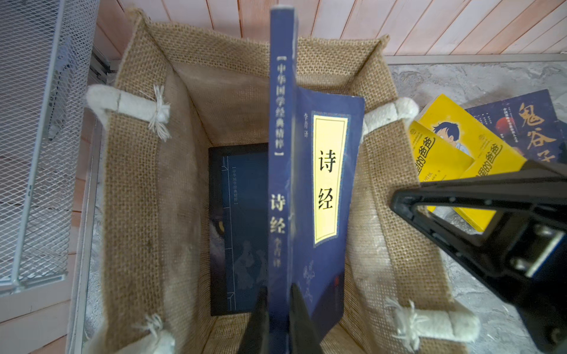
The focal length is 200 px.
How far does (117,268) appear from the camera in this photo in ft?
0.36

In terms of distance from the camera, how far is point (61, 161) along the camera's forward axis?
190 millimetres

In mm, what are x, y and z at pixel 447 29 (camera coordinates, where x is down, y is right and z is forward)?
(-292, 346, 407)

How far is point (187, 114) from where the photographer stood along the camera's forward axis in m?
0.18

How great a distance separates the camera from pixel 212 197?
0.879ft

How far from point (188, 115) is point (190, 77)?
1.32 inches

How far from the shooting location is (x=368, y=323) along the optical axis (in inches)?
5.89

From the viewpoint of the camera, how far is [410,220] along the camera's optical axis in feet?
0.41

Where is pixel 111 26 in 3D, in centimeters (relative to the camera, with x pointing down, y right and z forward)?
(-24.5, -28.2, 33.5)

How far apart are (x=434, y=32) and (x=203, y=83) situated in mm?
505

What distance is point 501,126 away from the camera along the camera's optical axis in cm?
38.9

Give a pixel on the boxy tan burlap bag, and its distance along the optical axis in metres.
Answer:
(135,199), 0.124 metres

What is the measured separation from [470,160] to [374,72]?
0.33m

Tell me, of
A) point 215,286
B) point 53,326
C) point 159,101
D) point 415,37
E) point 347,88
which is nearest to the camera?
point 159,101

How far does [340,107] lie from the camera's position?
123mm

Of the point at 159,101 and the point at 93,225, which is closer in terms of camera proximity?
the point at 159,101

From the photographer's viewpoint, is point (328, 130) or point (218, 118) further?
point (218, 118)

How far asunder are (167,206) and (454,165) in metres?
0.44

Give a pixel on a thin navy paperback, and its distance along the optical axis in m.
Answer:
(325,199), 0.132 m
